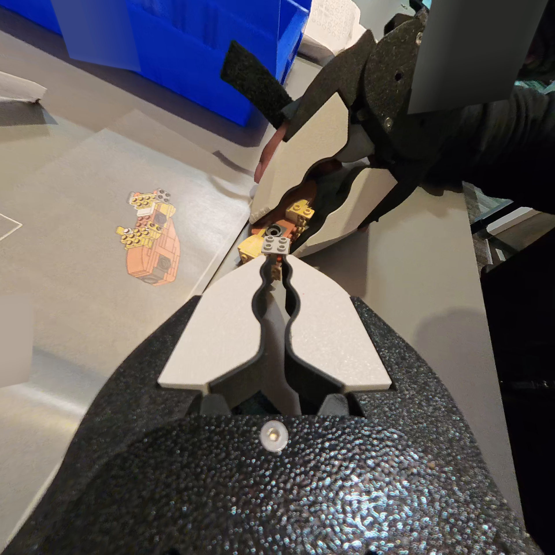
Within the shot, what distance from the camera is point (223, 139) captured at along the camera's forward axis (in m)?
0.219

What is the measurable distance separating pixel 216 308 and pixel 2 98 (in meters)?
0.223

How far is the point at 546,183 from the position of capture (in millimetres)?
291

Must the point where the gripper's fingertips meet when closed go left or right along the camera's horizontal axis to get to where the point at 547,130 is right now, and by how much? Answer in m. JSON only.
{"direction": "right", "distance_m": 0.313}

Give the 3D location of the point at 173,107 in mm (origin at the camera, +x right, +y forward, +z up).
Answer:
(-96, 214, 156)

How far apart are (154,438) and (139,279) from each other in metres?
0.114

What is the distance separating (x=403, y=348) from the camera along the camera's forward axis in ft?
0.240

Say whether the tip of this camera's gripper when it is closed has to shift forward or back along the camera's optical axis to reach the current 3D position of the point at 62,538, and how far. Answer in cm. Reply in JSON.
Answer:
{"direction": "back", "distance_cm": 10.6}

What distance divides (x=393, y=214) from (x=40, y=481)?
324 millimetres

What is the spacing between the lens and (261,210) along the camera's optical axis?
15.8 cm

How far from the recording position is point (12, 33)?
0.187m

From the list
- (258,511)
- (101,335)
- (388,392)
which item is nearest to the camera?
(258,511)

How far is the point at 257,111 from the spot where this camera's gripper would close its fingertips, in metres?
0.206

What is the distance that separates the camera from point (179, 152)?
0.194 metres

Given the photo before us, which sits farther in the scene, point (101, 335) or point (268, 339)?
point (268, 339)

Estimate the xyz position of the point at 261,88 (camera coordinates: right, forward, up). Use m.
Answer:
(-0.011, 0.162, 0.132)

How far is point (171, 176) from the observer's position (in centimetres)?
18.0

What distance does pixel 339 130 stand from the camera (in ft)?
0.476

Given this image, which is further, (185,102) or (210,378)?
(185,102)

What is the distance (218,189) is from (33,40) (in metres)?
0.196

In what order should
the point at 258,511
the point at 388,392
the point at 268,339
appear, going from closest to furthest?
the point at 258,511, the point at 388,392, the point at 268,339

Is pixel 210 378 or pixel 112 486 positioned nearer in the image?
pixel 112 486

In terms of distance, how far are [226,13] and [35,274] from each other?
0.208 m

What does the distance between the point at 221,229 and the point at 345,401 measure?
0.485ft

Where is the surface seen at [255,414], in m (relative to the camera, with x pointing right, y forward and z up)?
(-0.013, 0.135, -0.079)

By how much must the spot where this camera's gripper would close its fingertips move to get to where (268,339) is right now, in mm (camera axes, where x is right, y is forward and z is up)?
(-5, 13, -52)

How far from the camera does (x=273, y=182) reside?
0.491ft
